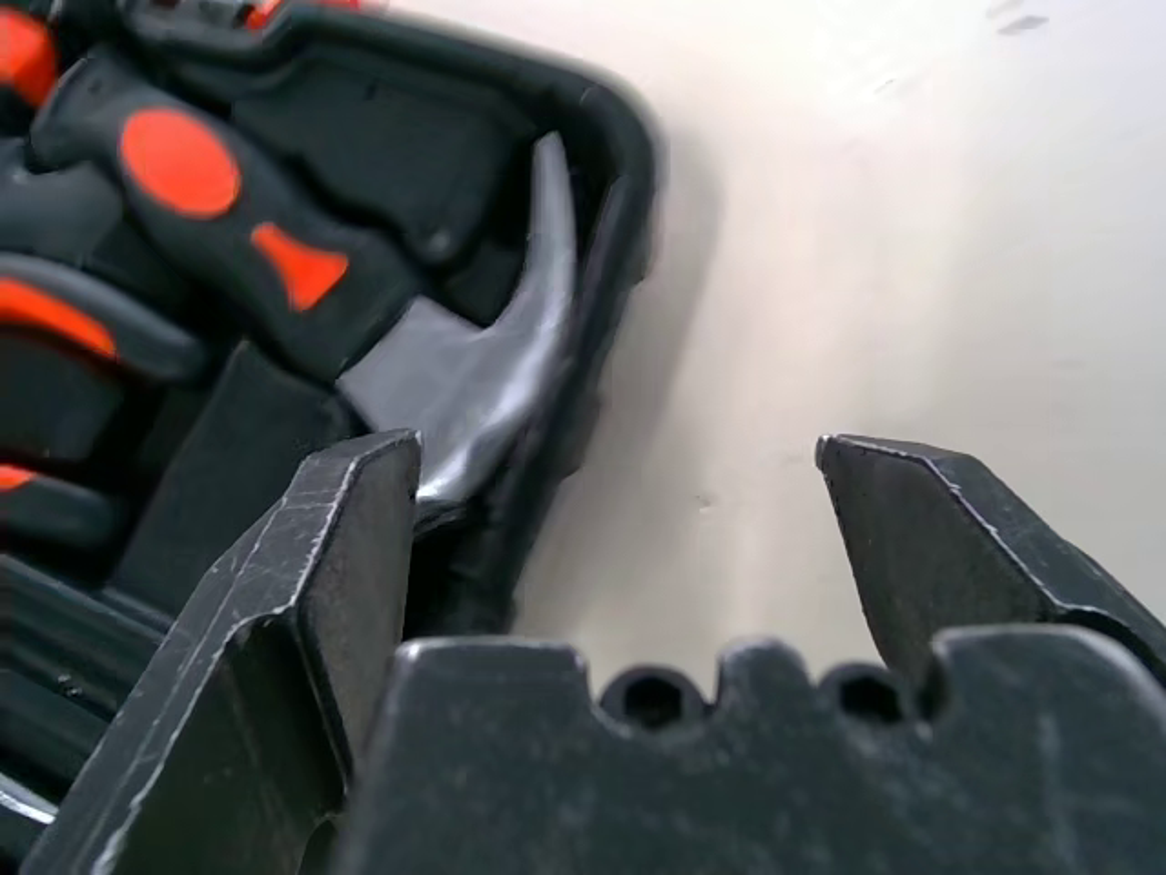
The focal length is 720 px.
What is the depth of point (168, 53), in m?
0.155
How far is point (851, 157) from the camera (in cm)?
15.1
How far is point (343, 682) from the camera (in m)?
0.064
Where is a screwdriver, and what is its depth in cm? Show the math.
Location: (317, 283)
Edge pixels: (176, 265), (265, 156)
Size in pixels = sqrt((265 - 176)^2 + (265 - 156)^2) = 141 px
Real size: about 2.9 cm
Depth = focal length * real size / size in pixels = 720 * 2.9 / 141 = 14.8 cm
